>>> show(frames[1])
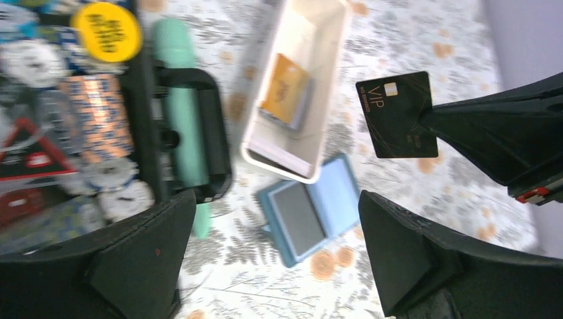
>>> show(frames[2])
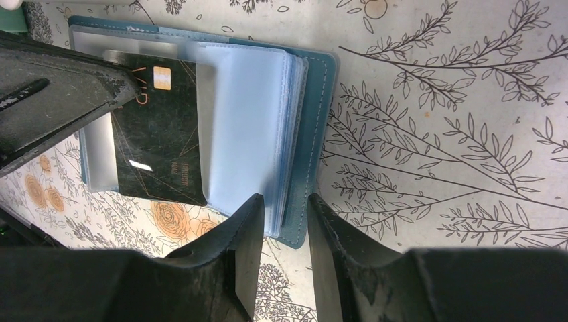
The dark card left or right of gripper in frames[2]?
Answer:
left
